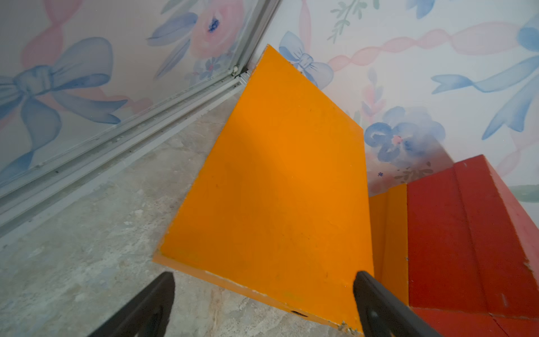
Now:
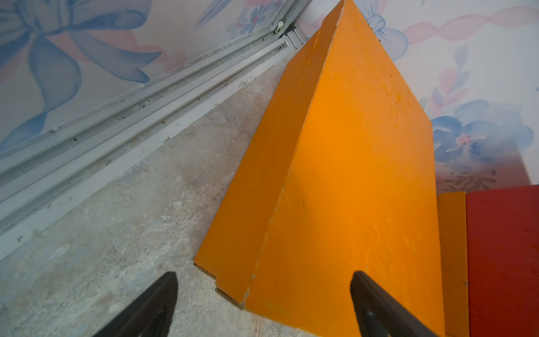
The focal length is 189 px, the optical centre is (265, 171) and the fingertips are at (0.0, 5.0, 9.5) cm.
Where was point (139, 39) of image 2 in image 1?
[107, 92]
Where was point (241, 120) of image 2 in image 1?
[196, 144]
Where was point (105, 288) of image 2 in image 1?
[73, 281]
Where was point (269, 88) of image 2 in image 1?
[222, 117]
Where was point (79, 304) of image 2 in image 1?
[50, 294]
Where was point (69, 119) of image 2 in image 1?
[52, 156]
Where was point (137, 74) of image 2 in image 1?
[109, 117]
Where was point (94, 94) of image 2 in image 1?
[73, 135]
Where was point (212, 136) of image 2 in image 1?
[171, 157]
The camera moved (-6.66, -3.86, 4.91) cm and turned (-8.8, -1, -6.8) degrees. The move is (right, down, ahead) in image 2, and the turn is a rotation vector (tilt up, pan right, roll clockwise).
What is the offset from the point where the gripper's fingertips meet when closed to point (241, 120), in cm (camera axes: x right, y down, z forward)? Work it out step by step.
In image 1: (196, 144)
Lens distortion: small
Without the rotation = (196, 144) rotated by (8.8, 1, 6.8) degrees = (203, 106)
Parallax in x = 203 - 241 = -38 px
Pixels from centre = 203 - 265 = -62 px
Depth = (focal length * move right - pixels from centre * move ahead) / parallax = (189 * (-6.66) - (-62) * 4.91) / (-38) = (-1258.74 - (-304.42)) / (-38) = -954.32 / (-38) = 25.1 cm
Right of the camera ~ -3.3 cm
Down from the camera ~ -6.4 cm
Offset = (right, down, depth) - fingertips = (-3.3, -6.4, 25.1) - (0.0, 5.0, 9.5) = (-3.3, -11.4, 15.6) cm
Would closing now pinch that exact spot? no
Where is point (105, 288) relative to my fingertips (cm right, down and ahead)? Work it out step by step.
In image 1: (73, 281)
Lens distortion: small
Without the rotation = (73, 281) rotated by (8.8, 1, 6.8) degrees = (82, 223)
Parallax in y = 223 - 288 = -65 px
Pixels from centre = 223 - 171 = 52 px
Depth = (focal length * move down - pixels from centre * move ahead) / parallax = (189 * (-3.86) - 52 * 4.91) / (-65) = (-729.54 - 255.32) / (-65) = -984.86 / (-65) = 15.2 cm
Right of the camera ~ -12.9 cm
Down from the camera ~ 8.8 cm
Offset = (right, down, depth) - fingertips = (-12.9, 8.8, 15.2) - (0.0, 5.0, 9.5) = (-12.9, 3.8, 5.7) cm
Would closing now pinch that exact spot? no
